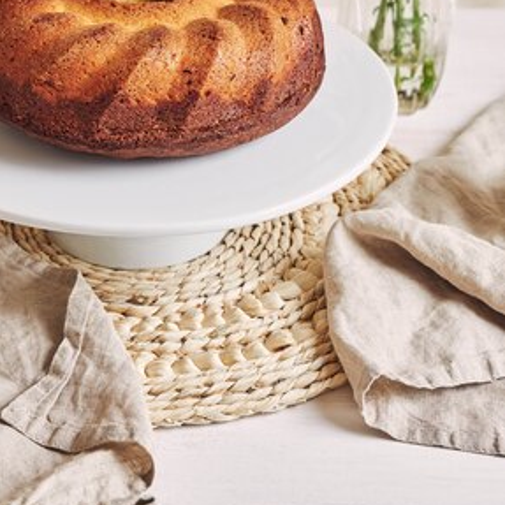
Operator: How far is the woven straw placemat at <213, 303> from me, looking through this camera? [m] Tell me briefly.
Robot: Around 1.2m.
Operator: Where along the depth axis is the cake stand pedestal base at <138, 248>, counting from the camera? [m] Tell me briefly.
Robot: The camera is 1.2m from the cake stand pedestal base at <138, 248>.
